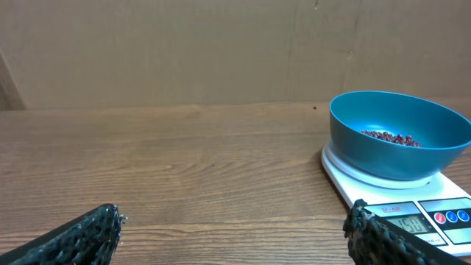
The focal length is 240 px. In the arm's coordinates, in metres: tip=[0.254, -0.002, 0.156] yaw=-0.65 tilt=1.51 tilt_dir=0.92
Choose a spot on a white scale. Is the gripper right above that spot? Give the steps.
White scale: at (424, 205)
Going straight down, the gripper lands: below the picture
Offset right in the picture ≈ 0.231 m
Offset up in the picture ≈ 0.144 m
Picture right, in the arm's axes = (cos(yaw), sin(yaw)) = (cos(-0.65), sin(-0.65)) = (0.796, -0.605)
Picture up, in the arm's axes = (-sin(yaw), cos(yaw)) = (0.605, 0.796)
Move = offset right * picture right + offset up * picture up = 0.231 * (0.796, -0.605) + 0.144 * (0.605, 0.796) = (0.271, -0.025) m
Goal = tip + move = (0.254, -0.002) + (0.271, -0.025) = (0.525, -0.027) m
Distance to move = sqrt(0.271^2 + (-0.025)^2) = 0.272 m
Lined up (within 0.02 m)? 0.272 >= 0.02, so no
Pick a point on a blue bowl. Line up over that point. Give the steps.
Blue bowl: at (396, 113)
Going straight down, the gripper lands: below the picture
Offset right in the picture ≈ 0.261 m
Offset up in the picture ≈ 0.289 m
Picture right, in the arm's axes = (cos(yaw), sin(yaw)) = (cos(-0.65), sin(-0.65)) = (0.796, -0.605)
Picture up, in the arm's axes = (-sin(yaw), cos(yaw)) = (0.605, 0.796)
Move = offset right * picture right + offset up * picture up = 0.261 * (0.796, -0.605) + 0.289 * (0.605, 0.796) = (0.383, 0.072) m
Goal = tip + move = (0.254, -0.002) + (0.383, 0.072) = (0.637, 0.070) m
Distance to move = sqrt(0.383^2 + 0.072^2) = 0.390 m
Lined up before moving (within 0.02 m)? 0.390 >= 0.02, so no
